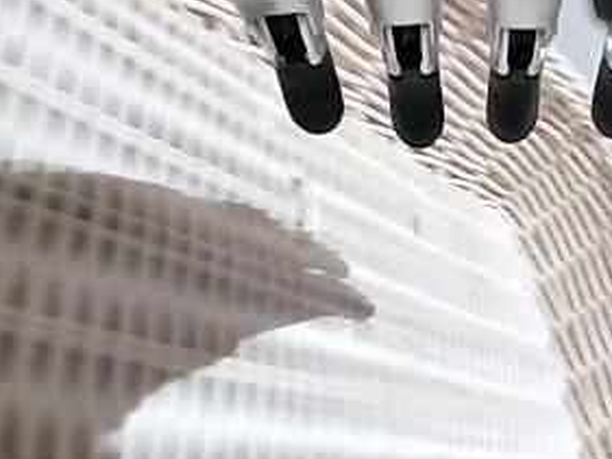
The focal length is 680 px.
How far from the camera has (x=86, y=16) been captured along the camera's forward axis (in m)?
0.171

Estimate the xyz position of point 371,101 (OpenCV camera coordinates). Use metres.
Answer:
(0.023, -0.044, 0.241)

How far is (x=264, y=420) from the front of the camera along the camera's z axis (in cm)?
14.3

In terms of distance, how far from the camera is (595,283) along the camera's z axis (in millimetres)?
265

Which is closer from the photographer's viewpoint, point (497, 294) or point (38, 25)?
point (38, 25)

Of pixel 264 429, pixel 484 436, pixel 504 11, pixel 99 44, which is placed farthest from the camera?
pixel 484 436

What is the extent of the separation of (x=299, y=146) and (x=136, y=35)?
5.0 cm

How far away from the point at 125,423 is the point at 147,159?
62 mm

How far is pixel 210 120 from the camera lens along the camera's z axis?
0.182m

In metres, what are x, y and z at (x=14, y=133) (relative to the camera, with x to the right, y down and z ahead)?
(-0.052, -0.017, 0.140)

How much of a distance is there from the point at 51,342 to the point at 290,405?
0.051 metres

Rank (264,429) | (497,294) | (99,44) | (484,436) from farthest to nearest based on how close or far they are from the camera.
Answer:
(497,294), (484,436), (99,44), (264,429)

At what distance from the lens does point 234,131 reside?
18.8 cm

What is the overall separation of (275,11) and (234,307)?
0.064 m

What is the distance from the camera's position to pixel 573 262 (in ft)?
0.902

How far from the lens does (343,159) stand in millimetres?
219

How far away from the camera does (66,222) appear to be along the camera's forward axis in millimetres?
137

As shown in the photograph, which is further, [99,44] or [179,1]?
[179,1]

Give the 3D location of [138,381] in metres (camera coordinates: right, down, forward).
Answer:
(-0.030, 0.028, 0.128)

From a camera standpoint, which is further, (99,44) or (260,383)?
(99,44)

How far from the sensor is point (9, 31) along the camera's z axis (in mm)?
152

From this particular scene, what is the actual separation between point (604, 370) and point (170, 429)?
0.603 feet
